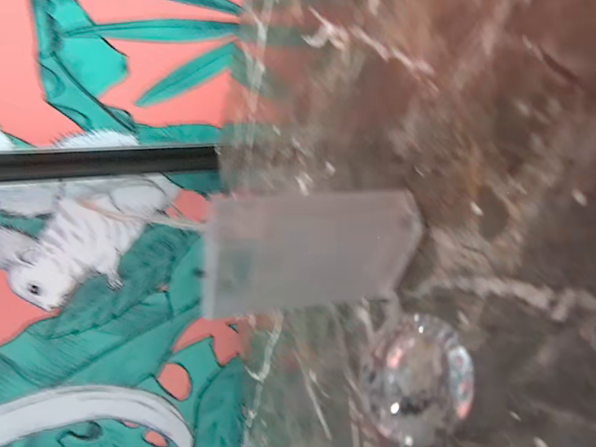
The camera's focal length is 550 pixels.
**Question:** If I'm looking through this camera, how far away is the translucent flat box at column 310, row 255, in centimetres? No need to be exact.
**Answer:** 21 centimetres

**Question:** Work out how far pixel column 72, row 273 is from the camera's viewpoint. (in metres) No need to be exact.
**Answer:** 0.79 metres

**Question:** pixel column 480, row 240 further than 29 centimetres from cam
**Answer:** No

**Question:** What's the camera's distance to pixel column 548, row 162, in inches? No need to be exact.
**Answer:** 5 inches

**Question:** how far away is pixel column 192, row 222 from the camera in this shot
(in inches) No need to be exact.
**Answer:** 33 inches

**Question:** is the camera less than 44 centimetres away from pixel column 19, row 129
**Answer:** No

